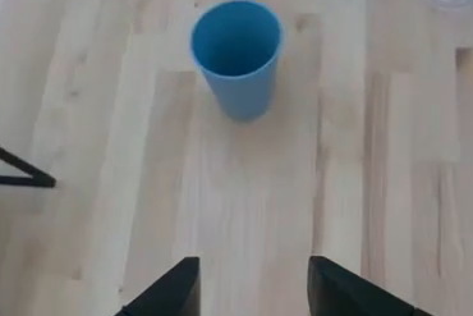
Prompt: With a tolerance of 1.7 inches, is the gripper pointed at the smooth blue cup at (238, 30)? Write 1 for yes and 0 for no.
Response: 0

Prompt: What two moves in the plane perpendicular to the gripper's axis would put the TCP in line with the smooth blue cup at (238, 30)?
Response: right: 0.3 inches and up: 3.1 inches

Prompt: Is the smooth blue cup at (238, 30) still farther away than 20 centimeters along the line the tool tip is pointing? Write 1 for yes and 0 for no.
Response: 1

